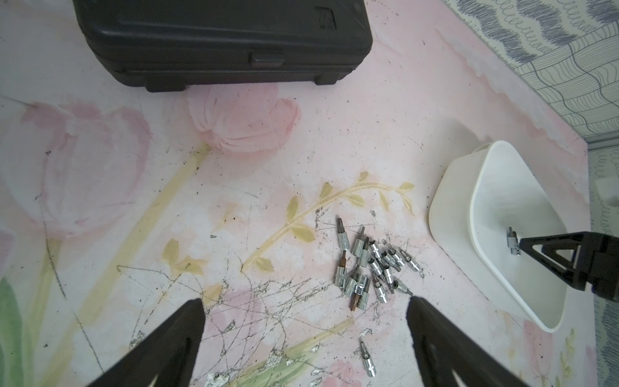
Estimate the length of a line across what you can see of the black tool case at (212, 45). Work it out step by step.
Physical size: about 21.9 cm
Edge pixels: (89, 45), (371, 45)
Apparent size = 371 - 89 = 282 px
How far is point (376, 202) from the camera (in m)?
0.28
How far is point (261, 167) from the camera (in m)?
0.22
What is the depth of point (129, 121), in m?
0.18
